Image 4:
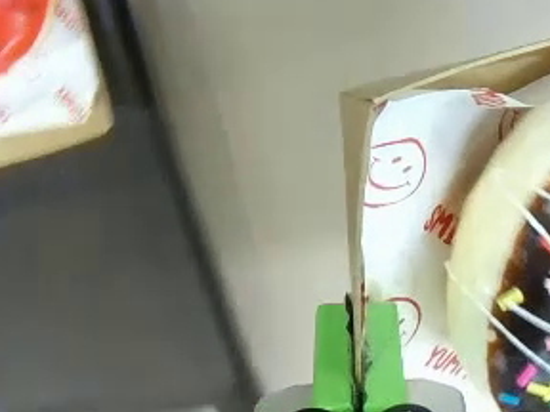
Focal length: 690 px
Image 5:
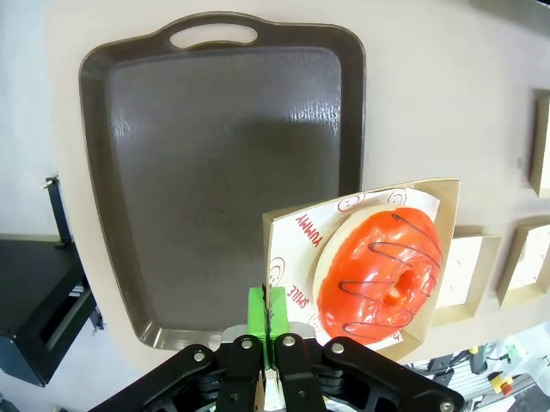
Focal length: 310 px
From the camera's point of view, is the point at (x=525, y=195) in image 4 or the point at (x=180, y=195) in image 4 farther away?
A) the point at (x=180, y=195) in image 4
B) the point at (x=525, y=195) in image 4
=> A)
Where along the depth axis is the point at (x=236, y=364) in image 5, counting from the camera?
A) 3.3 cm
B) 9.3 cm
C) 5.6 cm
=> B)
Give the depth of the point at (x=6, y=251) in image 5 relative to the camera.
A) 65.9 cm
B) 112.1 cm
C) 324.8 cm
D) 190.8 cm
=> B)
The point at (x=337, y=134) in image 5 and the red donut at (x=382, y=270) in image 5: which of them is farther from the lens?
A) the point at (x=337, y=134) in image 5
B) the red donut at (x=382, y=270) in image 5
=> A)
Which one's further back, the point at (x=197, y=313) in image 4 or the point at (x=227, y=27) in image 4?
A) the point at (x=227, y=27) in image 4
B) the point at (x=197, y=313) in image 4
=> B)
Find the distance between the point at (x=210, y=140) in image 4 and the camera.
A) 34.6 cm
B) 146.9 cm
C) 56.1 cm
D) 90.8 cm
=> A)
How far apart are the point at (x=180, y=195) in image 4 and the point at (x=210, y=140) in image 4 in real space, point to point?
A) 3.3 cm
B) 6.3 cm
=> A)
